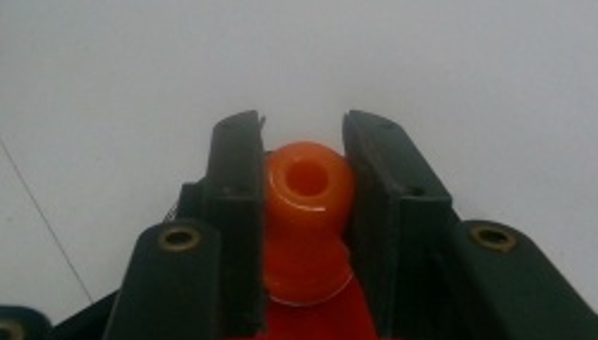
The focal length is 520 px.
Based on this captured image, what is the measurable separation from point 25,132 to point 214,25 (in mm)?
77

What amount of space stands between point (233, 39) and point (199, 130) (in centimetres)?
4.4

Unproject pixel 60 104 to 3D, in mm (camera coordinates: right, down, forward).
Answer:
(-80, -22, 168)

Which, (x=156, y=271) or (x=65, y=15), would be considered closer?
(x=156, y=271)

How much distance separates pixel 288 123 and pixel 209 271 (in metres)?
0.102

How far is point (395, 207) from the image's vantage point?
7.6cm

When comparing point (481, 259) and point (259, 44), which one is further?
point (259, 44)

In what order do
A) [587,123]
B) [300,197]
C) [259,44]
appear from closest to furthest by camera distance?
[300,197] < [587,123] < [259,44]

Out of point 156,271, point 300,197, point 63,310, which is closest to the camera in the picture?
point 156,271

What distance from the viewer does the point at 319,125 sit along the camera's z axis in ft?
0.534

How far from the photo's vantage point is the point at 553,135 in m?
0.161

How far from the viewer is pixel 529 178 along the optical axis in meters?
0.152

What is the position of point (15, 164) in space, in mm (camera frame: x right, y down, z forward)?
(-87, -2, 153)

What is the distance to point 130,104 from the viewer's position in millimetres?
168

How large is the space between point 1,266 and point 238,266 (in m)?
0.090

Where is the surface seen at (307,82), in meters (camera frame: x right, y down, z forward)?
(0.003, -0.029, 0.174)

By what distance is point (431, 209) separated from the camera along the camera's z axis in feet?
0.248

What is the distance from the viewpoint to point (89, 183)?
0.149 m

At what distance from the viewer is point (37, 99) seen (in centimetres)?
16.9

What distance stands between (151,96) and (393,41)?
0.087m

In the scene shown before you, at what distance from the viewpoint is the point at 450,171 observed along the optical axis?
15.3 cm

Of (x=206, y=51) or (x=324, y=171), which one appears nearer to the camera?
(x=324, y=171)

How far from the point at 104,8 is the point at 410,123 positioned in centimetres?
12.8
